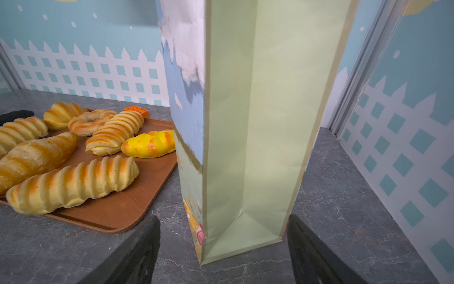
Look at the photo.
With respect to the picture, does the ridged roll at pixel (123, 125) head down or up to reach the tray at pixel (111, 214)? down
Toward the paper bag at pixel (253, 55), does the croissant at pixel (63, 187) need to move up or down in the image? up
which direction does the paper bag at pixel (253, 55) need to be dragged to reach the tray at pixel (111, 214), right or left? left
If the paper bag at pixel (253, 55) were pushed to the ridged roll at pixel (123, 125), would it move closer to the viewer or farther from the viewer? farther
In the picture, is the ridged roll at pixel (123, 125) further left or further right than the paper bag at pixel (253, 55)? left
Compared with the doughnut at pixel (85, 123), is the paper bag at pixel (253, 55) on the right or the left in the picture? right
